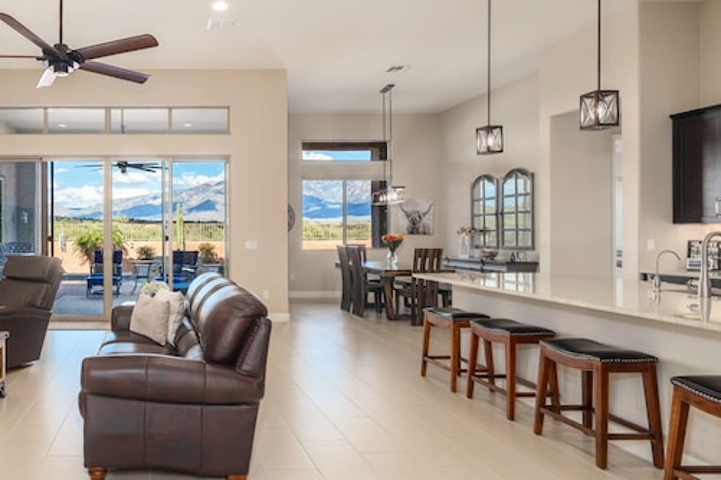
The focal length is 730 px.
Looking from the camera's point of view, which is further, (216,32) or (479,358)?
(216,32)

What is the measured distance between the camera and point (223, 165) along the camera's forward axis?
1012cm

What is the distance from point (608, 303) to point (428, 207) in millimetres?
10399

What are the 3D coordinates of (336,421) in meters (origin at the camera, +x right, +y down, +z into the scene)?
(-0.16, 1.17, 4.66)

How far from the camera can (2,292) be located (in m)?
6.96

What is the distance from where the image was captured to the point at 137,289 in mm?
10070

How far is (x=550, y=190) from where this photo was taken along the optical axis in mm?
8497

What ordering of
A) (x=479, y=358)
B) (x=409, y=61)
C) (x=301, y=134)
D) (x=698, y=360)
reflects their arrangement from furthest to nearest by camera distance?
(x=301, y=134), (x=409, y=61), (x=479, y=358), (x=698, y=360)

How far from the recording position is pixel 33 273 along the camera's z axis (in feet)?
22.8

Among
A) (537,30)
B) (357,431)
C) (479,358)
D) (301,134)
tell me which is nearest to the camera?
(357,431)

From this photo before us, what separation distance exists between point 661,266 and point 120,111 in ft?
23.3

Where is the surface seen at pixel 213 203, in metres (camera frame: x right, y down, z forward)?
(-2.02, -0.50, 10.13)

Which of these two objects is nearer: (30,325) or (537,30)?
(30,325)

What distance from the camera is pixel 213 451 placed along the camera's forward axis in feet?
11.4

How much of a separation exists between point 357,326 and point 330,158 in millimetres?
5159

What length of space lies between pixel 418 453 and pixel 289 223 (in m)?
10.1

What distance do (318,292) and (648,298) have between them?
10.3 meters

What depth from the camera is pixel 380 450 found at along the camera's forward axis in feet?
13.2

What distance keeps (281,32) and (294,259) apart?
6.23 metres

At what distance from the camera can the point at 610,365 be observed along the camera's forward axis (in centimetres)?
357

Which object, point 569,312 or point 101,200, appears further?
point 101,200

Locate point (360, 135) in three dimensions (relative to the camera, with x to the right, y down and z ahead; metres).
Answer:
(0.00, -1.98, 13.89)

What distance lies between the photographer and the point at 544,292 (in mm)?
4264
